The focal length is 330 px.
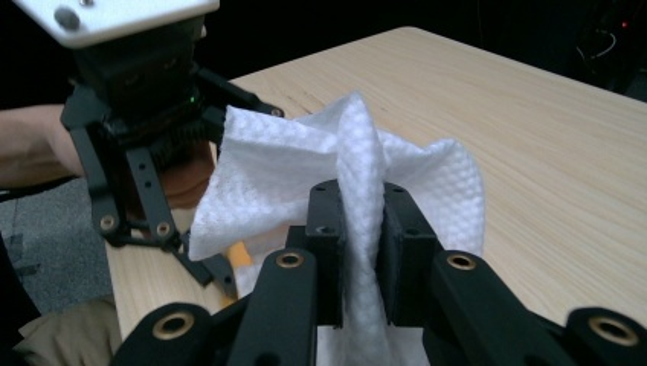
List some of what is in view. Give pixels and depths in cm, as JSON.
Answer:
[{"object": "tissue", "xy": [267, 183], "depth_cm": 11.3}]

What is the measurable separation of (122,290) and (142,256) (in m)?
0.031

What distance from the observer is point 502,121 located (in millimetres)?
397

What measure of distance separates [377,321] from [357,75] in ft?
1.569

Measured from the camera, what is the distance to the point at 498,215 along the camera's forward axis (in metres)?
0.290

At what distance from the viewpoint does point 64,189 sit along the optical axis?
1387 millimetres

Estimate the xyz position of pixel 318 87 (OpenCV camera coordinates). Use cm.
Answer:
(-0.7, -14.1, 49.1)

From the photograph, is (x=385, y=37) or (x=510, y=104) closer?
(x=510, y=104)

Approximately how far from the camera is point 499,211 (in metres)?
0.294

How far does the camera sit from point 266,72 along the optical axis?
546 millimetres

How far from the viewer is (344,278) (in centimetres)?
8.6

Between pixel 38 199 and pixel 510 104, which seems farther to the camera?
pixel 38 199

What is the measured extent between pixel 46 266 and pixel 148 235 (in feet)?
4.246

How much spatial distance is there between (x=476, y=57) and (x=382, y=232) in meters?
0.548

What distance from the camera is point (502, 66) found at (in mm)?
505

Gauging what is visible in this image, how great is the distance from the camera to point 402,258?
0.072m

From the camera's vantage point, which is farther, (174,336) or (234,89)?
(234,89)

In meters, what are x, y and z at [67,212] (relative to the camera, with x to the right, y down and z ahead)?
(-0.995, 0.117, 1.283)
